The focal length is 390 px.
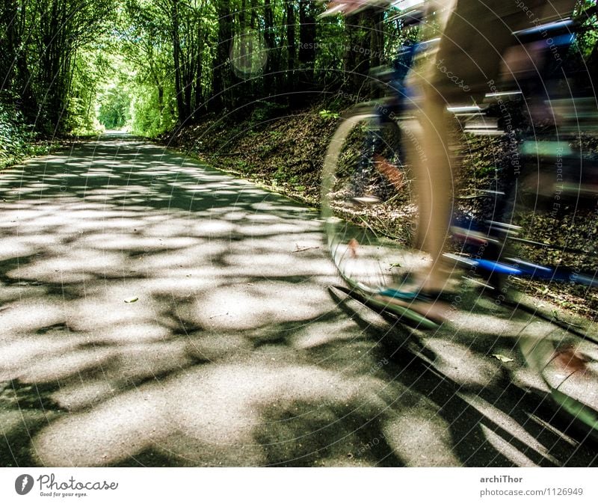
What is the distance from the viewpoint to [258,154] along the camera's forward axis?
29.6 ft

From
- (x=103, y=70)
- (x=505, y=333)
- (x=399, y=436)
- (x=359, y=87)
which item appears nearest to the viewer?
(x=399, y=436)

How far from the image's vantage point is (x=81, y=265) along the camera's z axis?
301 cm

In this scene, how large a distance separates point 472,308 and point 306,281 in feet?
3.71

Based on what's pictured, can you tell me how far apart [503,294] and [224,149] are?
33.5ft

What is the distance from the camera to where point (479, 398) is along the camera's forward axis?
1680mm

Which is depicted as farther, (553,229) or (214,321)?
(553,229)

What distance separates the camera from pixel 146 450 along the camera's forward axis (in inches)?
51.6

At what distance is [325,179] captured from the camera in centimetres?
288

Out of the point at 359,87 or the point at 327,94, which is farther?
the point at 327,94

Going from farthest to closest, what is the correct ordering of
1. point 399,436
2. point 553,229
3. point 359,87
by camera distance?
point 359,87 → point 553,229 → point 399,436

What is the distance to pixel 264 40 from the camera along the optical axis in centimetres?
1299

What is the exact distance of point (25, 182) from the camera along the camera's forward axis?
6.59 meters

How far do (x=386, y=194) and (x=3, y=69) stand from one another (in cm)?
1410

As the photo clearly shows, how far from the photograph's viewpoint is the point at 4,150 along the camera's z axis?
8.33 meters

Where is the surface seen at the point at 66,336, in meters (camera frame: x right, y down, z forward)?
(-1.18, 0.43, 2.00)

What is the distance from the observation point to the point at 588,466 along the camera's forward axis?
4.42ft

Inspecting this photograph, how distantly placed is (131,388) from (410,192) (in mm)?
3696

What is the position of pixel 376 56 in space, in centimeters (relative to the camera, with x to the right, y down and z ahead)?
(115, -289, 583)

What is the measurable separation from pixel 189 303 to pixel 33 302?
905 mm

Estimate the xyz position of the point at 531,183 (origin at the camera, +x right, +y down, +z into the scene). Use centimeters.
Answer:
(119, -35, 201)

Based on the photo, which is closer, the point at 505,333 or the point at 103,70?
the point at 505,333

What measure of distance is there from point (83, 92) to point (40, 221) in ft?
110
